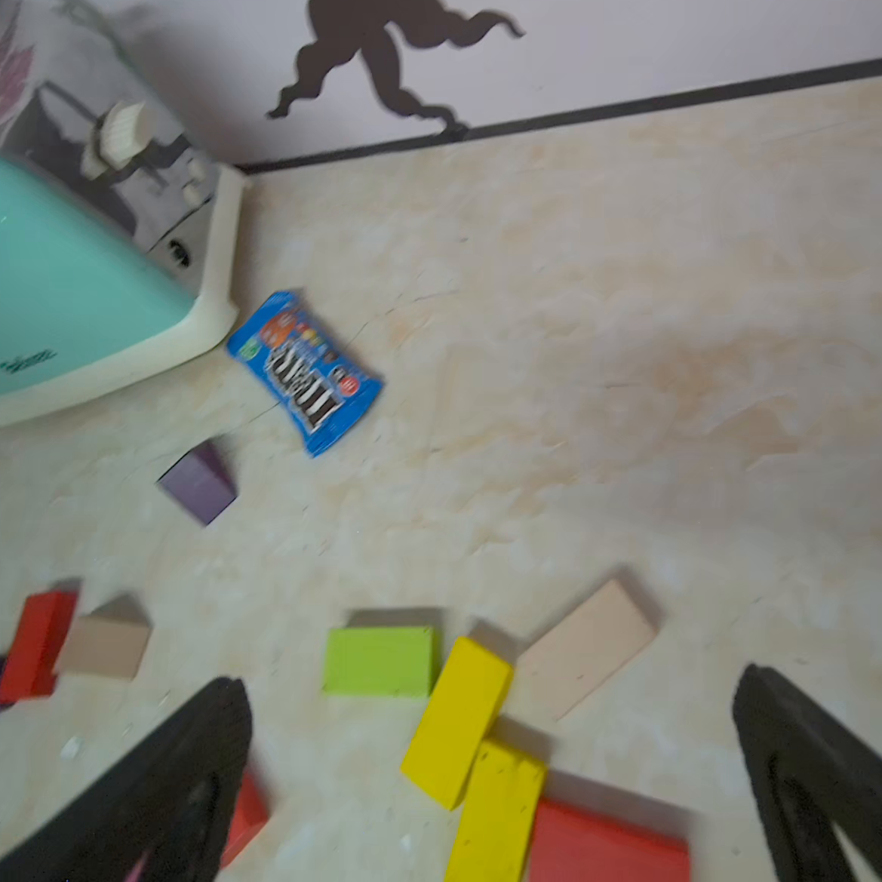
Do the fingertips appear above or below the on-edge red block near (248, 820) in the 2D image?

Above

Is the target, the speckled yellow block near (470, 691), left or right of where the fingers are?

Left

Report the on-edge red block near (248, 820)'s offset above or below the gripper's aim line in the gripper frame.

Down by 190 millimeters

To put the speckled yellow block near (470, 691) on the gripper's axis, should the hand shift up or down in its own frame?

Down

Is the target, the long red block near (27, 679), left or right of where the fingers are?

Left

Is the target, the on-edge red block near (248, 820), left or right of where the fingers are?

Left

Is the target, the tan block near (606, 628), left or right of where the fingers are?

Right

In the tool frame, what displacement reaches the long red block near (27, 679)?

Left by 289 millimeters; down by 192 millimeters; forward by 148 millimeters

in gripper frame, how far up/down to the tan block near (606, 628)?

Down by 101 millimeters

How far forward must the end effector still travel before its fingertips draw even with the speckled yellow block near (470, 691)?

Approx. 97 millimeters

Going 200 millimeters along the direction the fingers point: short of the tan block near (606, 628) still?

No

